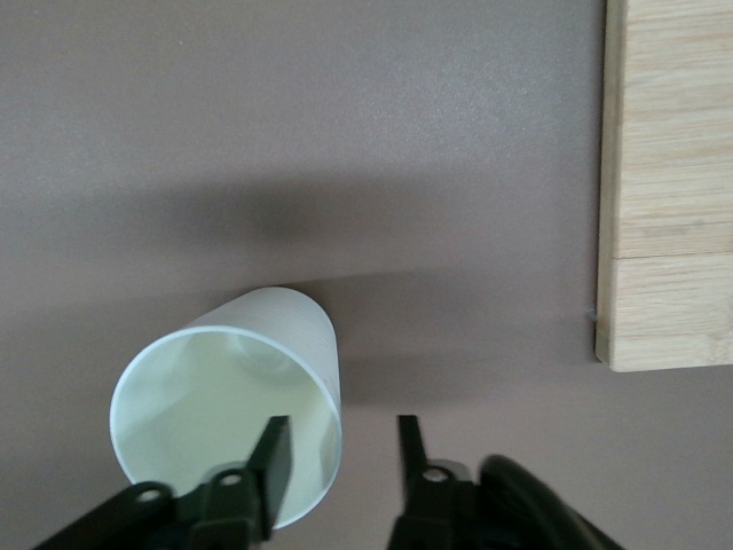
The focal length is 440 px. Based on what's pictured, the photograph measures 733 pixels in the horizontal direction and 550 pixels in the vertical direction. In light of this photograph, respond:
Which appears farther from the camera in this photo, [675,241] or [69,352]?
[69,352]

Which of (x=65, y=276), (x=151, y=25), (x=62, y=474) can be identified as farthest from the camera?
(x=62, y=474)

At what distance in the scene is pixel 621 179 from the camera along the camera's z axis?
18.5cm

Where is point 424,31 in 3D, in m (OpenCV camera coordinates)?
(0.023, -0.102, 0.183)

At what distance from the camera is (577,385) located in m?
0.22

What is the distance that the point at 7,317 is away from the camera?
21.7 cm

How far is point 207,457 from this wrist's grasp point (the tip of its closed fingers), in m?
0.05

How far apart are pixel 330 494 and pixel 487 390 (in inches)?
4.04

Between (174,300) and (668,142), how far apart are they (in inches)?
9.04

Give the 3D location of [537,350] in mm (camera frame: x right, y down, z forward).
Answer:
(83, 36, 217)

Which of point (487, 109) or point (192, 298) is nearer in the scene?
point (487, 109)

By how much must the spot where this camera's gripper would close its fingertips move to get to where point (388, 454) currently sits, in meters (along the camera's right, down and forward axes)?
(0.021, 0.034, 0.069)

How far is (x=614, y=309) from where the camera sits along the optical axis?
7.81 inches

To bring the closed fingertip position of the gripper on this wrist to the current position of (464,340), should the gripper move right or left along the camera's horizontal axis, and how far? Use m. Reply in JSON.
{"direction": "right", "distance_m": 0.057}

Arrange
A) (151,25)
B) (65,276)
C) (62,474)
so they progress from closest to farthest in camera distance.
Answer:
(151,25) < (65,276) < (62,474)

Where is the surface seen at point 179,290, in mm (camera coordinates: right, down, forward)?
(-91, 7, 212)

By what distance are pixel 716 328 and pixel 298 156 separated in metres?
0.20

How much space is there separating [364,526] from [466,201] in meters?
0.18

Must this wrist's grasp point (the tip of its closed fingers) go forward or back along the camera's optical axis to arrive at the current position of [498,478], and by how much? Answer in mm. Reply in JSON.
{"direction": "back", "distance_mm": 50}

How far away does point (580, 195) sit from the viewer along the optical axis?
19.8 centimetres

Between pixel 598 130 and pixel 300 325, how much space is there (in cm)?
15.2

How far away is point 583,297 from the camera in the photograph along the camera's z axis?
0.690ft

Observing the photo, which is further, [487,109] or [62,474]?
[62,474]

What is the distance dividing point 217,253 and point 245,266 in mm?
14

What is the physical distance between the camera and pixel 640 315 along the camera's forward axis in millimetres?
198

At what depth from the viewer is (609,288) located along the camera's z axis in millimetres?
198

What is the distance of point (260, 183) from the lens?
199 millimetres
